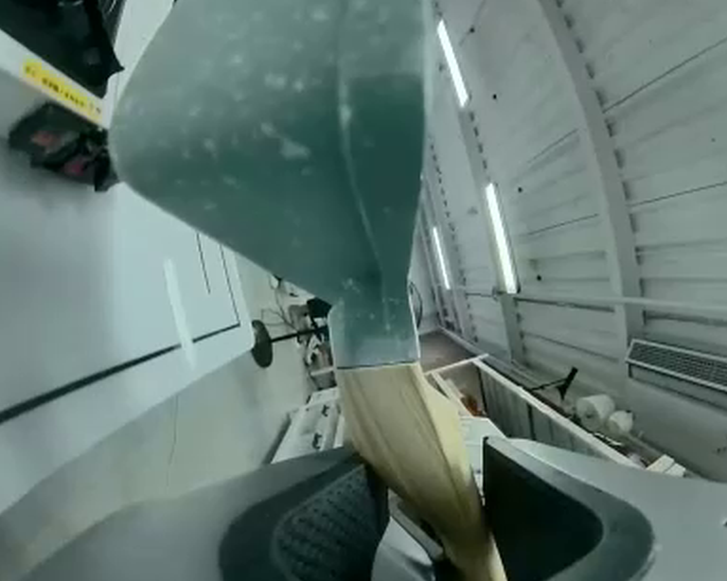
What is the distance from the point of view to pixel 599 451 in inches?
35.50

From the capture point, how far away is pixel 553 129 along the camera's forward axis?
1969mm

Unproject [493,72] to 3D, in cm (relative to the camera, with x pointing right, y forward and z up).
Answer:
(133.9, 257.3, 252.7)

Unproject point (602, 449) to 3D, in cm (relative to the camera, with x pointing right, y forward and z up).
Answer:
(104.3, 89.2, -74.0)

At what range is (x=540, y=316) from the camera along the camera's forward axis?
2.925 m

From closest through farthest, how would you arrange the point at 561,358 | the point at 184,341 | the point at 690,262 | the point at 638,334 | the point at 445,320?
1. the point at 184,341
2. the point at 690,262
3. the point at 638,334
4. the point at 561,358
5. the point at 445,320

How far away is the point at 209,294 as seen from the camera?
0.475m

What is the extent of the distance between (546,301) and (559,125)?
1853 mm

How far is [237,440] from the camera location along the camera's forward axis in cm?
163.3

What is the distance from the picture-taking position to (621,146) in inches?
52.16

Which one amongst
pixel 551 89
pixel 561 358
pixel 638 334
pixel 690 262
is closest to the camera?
pixel 690 262

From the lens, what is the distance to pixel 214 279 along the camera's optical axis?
1.656 ft

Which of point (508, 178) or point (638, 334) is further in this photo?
point (508, 178)

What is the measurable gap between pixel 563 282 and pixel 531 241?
655 millimetres

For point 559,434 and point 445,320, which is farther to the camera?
point 445,320

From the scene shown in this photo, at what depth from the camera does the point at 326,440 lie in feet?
6.034

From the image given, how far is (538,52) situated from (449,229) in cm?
306.6

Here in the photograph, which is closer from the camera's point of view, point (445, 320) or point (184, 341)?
point (184, 341)

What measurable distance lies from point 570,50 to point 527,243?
6.654 feet

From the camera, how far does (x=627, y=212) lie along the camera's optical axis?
141.1cm

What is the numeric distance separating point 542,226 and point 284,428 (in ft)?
10.253

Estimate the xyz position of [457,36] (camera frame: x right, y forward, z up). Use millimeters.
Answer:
(1054, 2962, 3436)

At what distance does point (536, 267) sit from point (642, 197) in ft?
5.235
